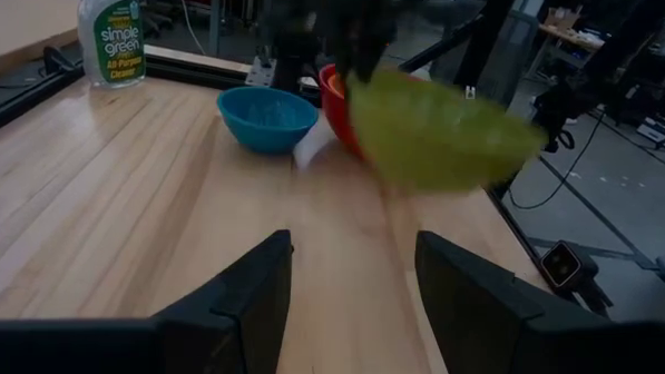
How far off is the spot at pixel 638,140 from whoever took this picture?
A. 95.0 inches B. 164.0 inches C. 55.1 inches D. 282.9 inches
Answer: B
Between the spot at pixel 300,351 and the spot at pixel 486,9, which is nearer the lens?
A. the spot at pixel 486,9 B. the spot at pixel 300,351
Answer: B
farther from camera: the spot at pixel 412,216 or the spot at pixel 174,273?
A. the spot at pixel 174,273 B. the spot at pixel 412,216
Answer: B
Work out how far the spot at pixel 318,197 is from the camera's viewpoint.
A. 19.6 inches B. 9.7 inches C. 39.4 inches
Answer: A
